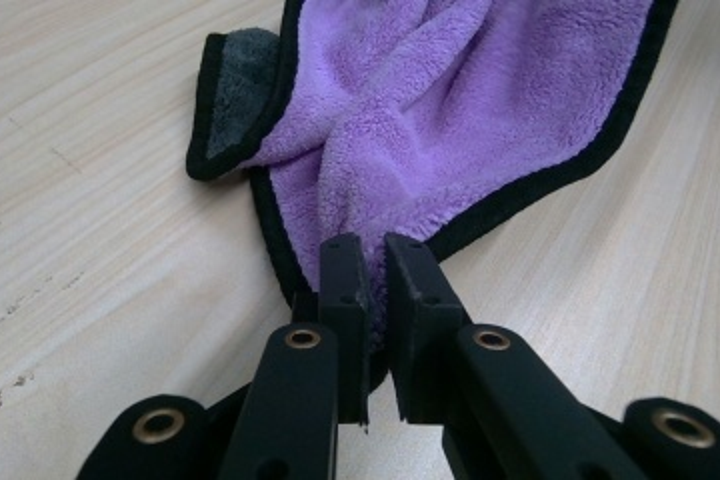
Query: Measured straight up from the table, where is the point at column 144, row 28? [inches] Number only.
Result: 0.0
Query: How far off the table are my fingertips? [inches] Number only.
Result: 2.0
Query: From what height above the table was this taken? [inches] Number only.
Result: 5.9
